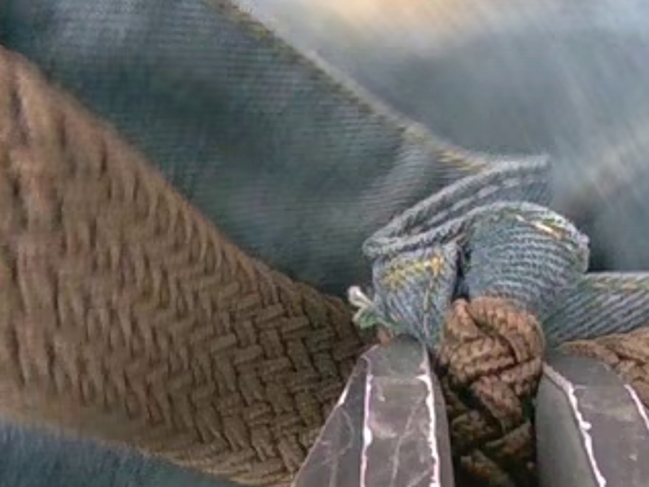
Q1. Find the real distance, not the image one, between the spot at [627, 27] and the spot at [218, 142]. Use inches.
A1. I get 2.7 inches.

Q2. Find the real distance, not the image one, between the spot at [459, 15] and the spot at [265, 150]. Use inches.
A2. I get 2.0 inches.

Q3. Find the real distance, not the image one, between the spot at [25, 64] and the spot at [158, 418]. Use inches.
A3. I get 1.6 inches.

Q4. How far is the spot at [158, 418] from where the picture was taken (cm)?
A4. Estimated at 9.2 centimetres.

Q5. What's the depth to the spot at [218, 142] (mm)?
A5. I'd estimate 108 millimetres.

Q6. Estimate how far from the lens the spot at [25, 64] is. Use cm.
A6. Its depth is about 8.3 centimetres.

